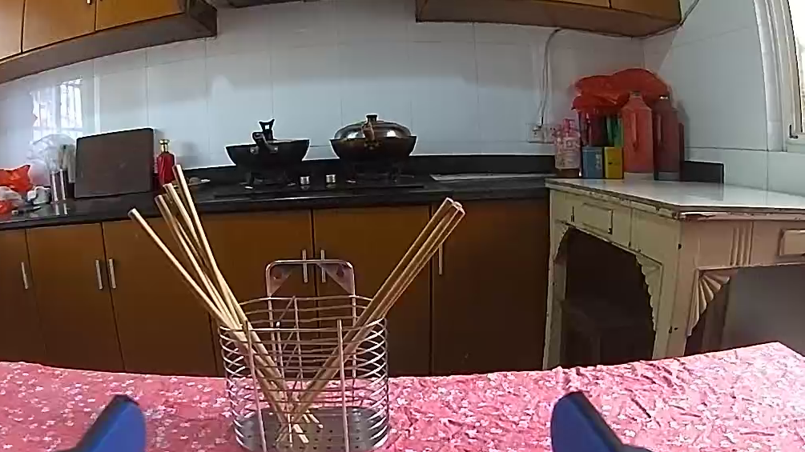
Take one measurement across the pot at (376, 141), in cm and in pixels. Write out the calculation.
Actual span ~ 29.2 cm
Edge pixels: (334, 137), (416, 141)
Apparent span = sqrt((416 - 334)**2 + (141 - 137)**2) = 82 px
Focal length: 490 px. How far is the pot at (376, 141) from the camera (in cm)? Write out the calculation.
Distance = focal length * actual span / apparent span = 490 * 29.2 / 82 = 174.5 cm
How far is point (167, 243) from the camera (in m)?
1.573
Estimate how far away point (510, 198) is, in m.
1.515
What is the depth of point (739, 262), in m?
0.737
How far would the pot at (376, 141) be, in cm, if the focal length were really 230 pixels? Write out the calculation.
Distance = focal length * actual span / apparent span = 230 * 29.2 / 82 = 81.9 cm
